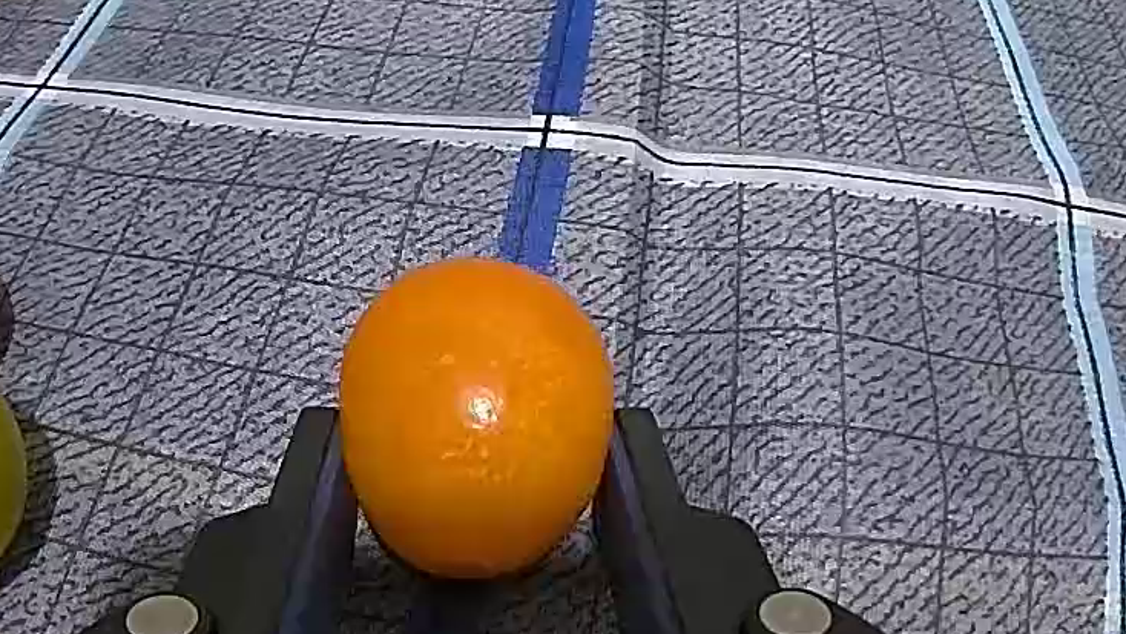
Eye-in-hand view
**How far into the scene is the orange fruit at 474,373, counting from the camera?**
0.101 metres.

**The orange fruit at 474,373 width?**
0.030 metres.

